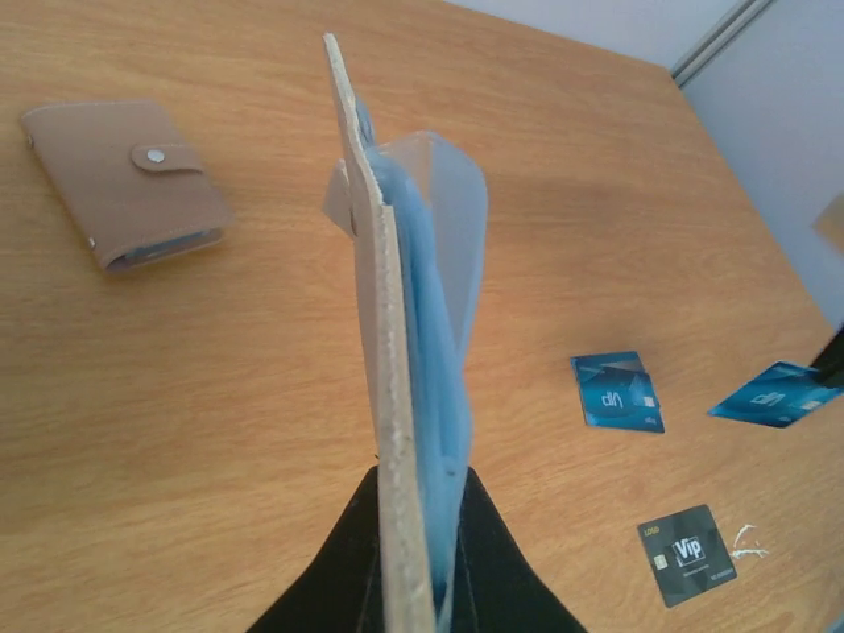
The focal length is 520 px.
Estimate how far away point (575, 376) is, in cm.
40.8
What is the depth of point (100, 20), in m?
0.361
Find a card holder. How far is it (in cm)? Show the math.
Pixel: (139, 194)
Edges: (67, 207), (185, 141)
Apparent size = √((185 - 67)² + (207 - 141)²) = 135 px
Actual size ≈ 8.0 cm
Distance from the camera = focal length · actual size / apparent size = 520 · 8.0 / 135 = 30.8 cm
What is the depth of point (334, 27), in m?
0.478
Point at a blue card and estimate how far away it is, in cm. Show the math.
Pixel: (616, 388)
Edges: (607, 354), (627, 429)
Apparent size = √((627 - 607)² + (429 - 354)²) = 78 px
Actual size ≈ 6.4 cm
Distance from the camera = focal length · actual size / apparent size = 520 · 6.4 / 78 = 42.7 cm
